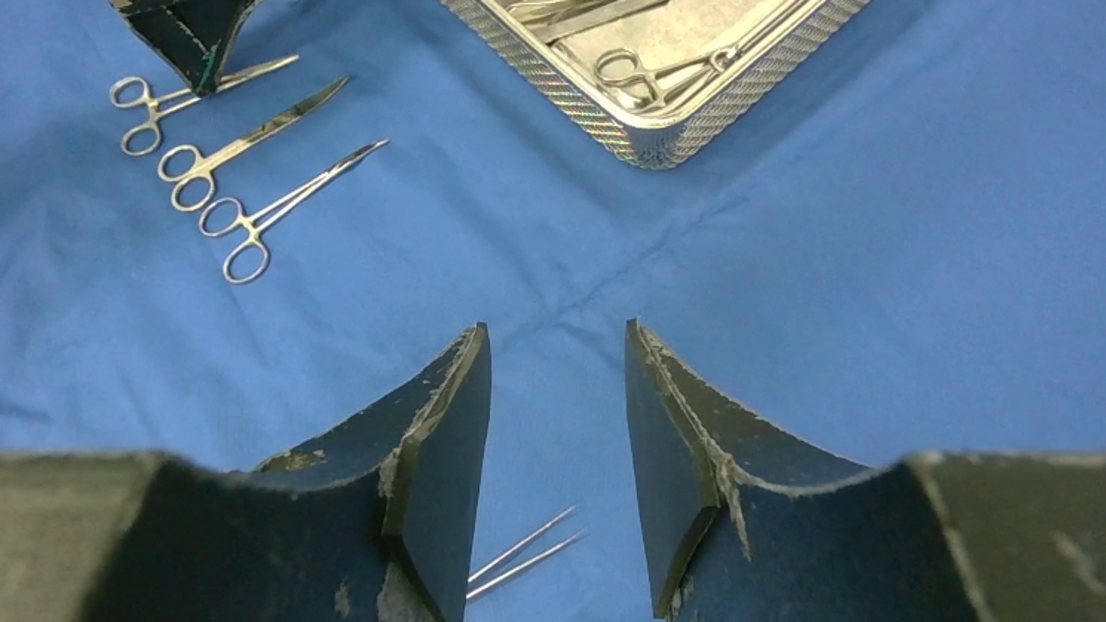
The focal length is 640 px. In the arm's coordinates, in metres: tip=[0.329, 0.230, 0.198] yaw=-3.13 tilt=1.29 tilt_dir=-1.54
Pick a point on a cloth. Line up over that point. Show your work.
Cloth: pixel (909, 257)
Going straight down, the gripper lands at: (592, 446)
Error right in the image ≈ 0.170 m
Error up in the image ≈ 0.095 m
Image right, in the arm's axes = (cos(yaw), sin(yaw)) = (cos(-3.13), sin(-3.13)) = (-1.000, -0.012)
Image up, in the arm's axes = (-sin(yaw), cos(yaw)) = (0.012, -1.000)
Move = error right × image right + error up × image up = 0.170 × (-1.000, -0.012) + 0.095 × (0.012, -1.000) = (-0.169, -0.097) m
New position = tip + move = (0.329, 0.230) + (-0.169, -0.097) = (0.160, 0.133) m
Distance to move = √((-0.169)² + (-0.097)²) = 0.195 m
Lined up to begin with (within 0.02 m)? 0.195 ≥ 0.02, so no
